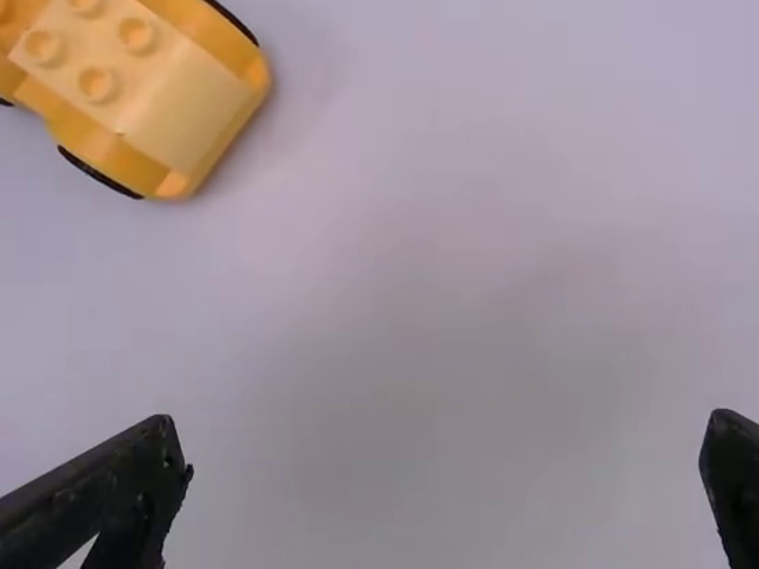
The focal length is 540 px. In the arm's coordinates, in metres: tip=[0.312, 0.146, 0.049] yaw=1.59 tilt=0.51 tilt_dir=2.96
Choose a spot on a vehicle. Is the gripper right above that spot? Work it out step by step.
Vehicle: at (144, 77)
Spot straight below the gripper: (416, 364)
Offset right in the picture ≈ -0.072 m
Offset up in the picture ≈ 0.081 m
Picture right, in the arm's axes = (cos(yaw), sin(yaw)) = (cos(1.59), sin(1.59)) = (-0.019, 1.000)
Picture up, in the arm's axes = (-sin(yaw), cos(yaw)) = (-1.000, -0.019)
Move = offset right · picture right + offset up · picture up = -0.072 · (-0.019, 1.000) + 0.081 · (-1.000, -0.019) = (-0.080, -0.074) m
Target = tip + move = (0.312, 0.146) + (-0.080, -0.074) = (0.232, 0.072) m
Length of the move = √((-0.080)² + (-0.074)²) = 0.109 m
Lined up (within 0.02 m)? 0.109 ≥ 0.02, so no
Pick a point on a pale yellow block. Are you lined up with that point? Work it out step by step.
Pale yellow block: at (96, 48)
Spot straight below the gripper: (416, 364)
Offset right in the picture ≈ -0.083 m
Offset up in the picture ≈ 0.088 m
Picture right, in the arm's axes = (cos(yaw), sin(yaw)) = (cos(1.59), sin(1.59)) = (-0.019, 1.000)
Picture up, in the arm's axes = (-sin(yaw), cos(yaw)) = (-1.000, -0.019)
Move = offset right · picture right + offset up · picture up = -0.083 · (-0.019, 1.000) + 0.088 · (-1.000, -0.019) = (-0.086, -0.085) m
Target = tip + move = (0.312, 0.146) + (-0.086, -0.085) = (0.226, 0.061) m
Length of the move = √((-0.086)² + (-0.085)²) = 0.121 m
Lined up (within 0.02 m)? 0.121 ≥ 0.02, so no
